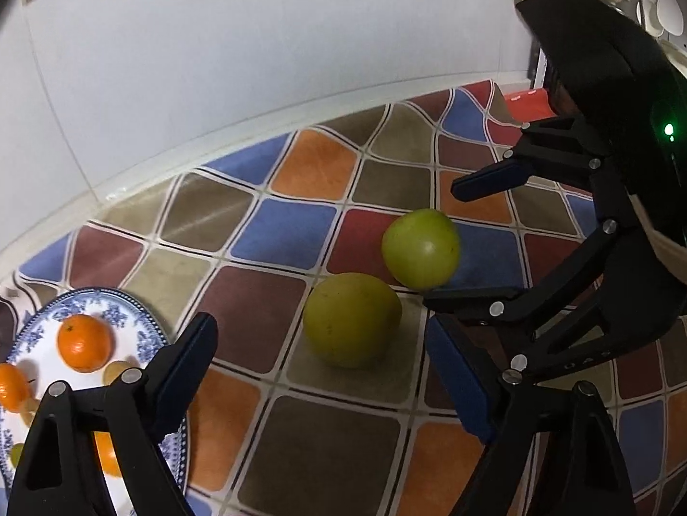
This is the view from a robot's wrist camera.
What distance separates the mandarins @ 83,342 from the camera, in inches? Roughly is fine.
5 in
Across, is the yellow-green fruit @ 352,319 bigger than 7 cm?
No
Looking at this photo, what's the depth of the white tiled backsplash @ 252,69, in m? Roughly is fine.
0.22 m
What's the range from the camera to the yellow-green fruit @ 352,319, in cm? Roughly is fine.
13 cm
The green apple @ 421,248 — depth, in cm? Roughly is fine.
16 cm
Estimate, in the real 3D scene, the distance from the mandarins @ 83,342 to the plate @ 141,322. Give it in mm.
46 mm
